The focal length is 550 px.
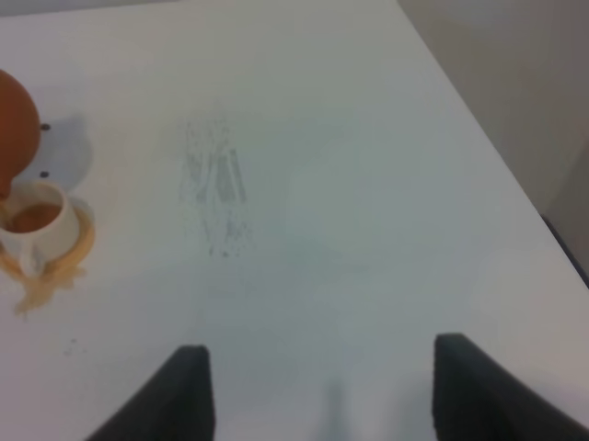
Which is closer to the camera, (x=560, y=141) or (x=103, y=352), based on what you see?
(x=103, y=352)

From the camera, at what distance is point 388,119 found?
1.743 feet

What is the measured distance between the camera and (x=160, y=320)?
1.254 feet

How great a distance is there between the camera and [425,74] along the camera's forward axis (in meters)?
0.580

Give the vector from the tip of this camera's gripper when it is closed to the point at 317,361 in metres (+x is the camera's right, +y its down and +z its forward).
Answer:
(0.012, 0.060, 0.246)

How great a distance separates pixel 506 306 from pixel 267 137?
0.823ft

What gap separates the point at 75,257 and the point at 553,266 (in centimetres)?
35.6

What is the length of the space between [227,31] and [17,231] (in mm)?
336

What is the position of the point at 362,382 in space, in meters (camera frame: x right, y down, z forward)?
(0.045, 0.102, 0.358)

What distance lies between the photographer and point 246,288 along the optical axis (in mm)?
401

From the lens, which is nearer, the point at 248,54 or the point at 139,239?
the point at 139,239

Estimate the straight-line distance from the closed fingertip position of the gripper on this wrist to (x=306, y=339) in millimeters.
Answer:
261

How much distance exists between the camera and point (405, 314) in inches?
15.43

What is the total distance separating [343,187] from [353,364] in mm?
162

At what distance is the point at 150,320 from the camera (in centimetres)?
38.2

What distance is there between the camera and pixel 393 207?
459 mm

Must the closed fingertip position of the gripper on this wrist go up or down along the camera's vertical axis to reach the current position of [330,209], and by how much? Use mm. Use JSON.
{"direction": "up", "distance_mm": 42}

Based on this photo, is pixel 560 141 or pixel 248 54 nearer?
pixel 248 54

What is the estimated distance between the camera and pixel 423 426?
0.340 meters

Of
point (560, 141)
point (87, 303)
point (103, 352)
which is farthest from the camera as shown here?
point (560, 141)

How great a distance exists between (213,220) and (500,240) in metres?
0.228

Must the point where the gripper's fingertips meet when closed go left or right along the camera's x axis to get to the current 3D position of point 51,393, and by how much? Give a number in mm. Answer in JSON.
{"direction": "left", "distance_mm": 46}

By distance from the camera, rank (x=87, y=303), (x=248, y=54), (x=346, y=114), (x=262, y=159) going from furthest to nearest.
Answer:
(x=248, y=54) > (x=346, y=114) > (x=262, y=159) > (x=87, y=303)

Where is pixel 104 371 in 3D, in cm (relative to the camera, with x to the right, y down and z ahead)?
(-3.7, 2.9, 11.0)

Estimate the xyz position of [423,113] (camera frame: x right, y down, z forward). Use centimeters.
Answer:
(12.7, -10.7, 53.9)

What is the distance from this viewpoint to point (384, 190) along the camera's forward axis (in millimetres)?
471

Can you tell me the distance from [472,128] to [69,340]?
391 millimetres
